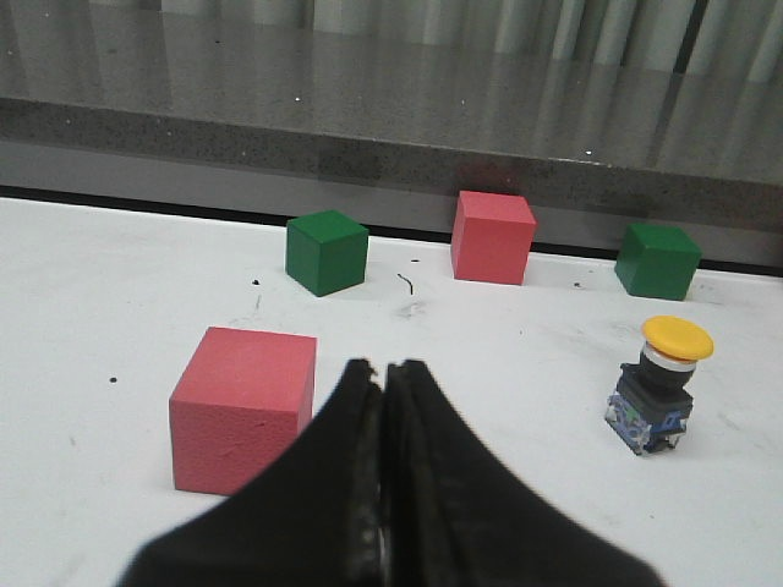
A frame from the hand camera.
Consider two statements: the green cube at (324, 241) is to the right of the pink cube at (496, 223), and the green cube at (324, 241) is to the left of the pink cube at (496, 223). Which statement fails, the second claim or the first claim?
the first claim
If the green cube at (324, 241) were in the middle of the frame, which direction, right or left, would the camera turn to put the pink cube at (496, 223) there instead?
right
